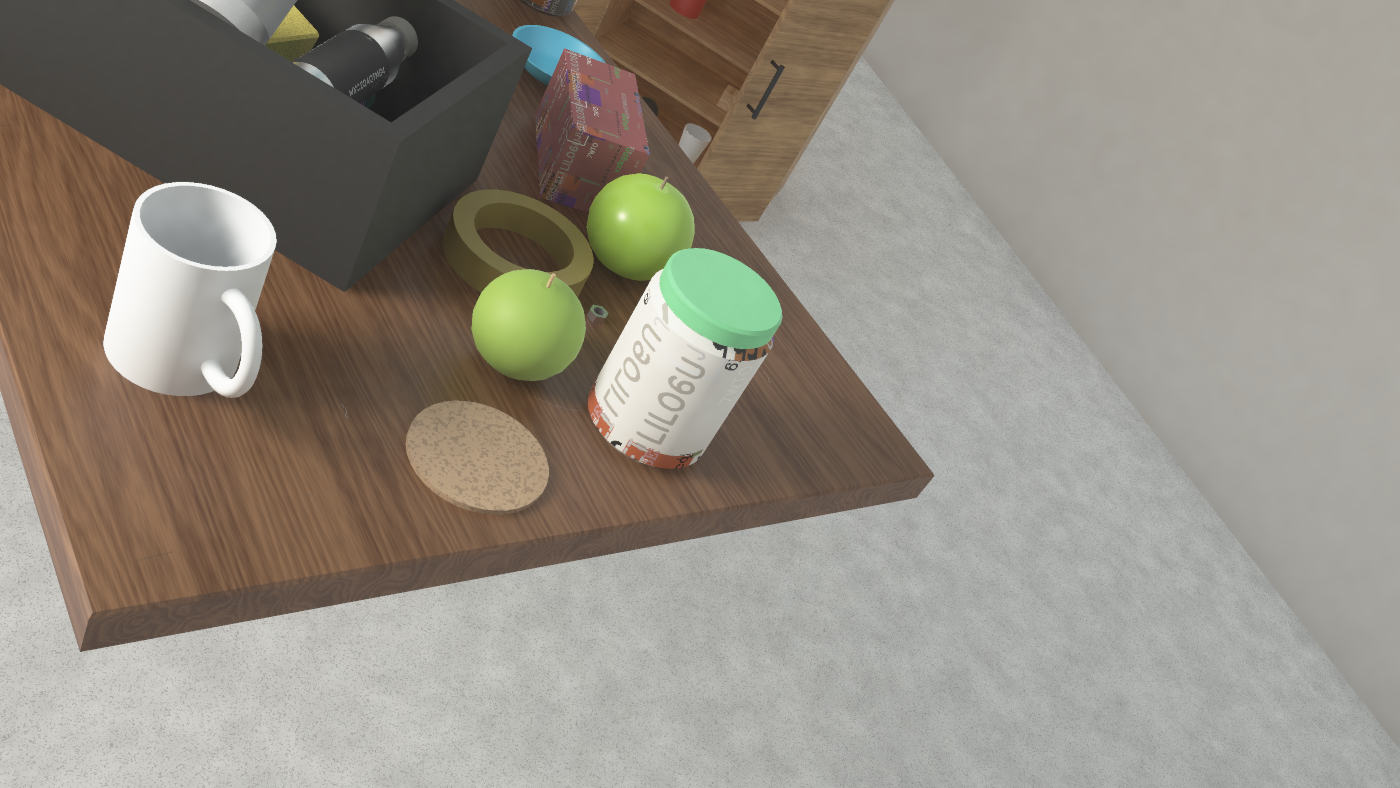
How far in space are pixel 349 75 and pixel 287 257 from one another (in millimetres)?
124

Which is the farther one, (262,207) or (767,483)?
(767,483)

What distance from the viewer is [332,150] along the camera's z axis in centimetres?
77.3

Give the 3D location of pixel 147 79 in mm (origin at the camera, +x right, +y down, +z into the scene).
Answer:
(-340, -193, 785)

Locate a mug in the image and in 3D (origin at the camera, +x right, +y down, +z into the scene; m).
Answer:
(186,300), at (-0.264, -0.048, 0.658)

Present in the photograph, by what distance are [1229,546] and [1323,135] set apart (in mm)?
929

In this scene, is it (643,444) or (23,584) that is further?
(23,584)

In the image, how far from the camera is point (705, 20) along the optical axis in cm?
290.6

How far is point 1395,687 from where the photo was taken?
8.557 ft

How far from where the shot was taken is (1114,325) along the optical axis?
3229 mm

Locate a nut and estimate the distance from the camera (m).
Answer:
(597,314), 0.920 m

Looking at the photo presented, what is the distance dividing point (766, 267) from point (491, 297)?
1.139 feet

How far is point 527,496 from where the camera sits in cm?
76.1

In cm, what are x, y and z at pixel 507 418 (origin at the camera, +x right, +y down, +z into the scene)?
(-12.1, 1.5, 80.2)

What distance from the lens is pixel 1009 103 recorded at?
3561mm

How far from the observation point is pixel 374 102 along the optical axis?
37.96 inches

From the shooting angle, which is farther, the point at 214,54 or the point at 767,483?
the point at 767,483

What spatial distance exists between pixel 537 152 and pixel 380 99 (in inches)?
5.68

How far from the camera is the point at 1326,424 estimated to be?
275.8 cm
